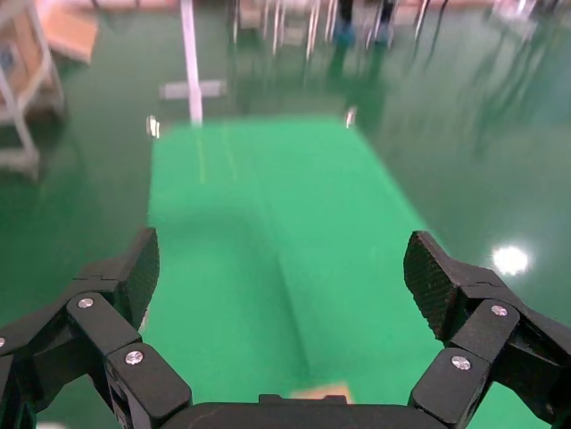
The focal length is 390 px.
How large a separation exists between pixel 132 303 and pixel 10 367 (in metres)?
0.040

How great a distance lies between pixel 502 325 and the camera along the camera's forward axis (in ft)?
0.317

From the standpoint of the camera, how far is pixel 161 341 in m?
0.588

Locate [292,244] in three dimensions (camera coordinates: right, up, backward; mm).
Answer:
(11, -55, -724)

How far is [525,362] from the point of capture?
9.6 cm

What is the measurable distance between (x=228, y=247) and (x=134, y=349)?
25.32 inches

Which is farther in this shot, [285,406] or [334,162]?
[334,162]

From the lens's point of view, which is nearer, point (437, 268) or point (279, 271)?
point (437, 268)

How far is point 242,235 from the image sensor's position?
2.424ft

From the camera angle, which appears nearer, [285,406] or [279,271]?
[285,406]

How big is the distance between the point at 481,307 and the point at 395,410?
0.152ft

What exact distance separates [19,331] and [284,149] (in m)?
0.875

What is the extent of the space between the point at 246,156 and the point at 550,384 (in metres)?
0.861

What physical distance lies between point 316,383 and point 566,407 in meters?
0.501

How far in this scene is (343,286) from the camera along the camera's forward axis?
660 mm

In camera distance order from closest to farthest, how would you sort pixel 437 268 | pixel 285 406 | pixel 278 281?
pixel 285 406
pixel 437 268
pixel 278 281

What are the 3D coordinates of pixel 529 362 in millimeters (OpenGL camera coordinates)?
(58, -35, -95)

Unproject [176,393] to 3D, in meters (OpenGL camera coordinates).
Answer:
(-0.021, -0.034, -0.072)

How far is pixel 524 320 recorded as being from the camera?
10.2cm

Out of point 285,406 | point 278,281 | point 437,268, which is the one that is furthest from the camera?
point 278,281

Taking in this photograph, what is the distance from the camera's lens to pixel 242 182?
852 mm

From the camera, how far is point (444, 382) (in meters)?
0.078

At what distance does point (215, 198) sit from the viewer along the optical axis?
2.667 feet
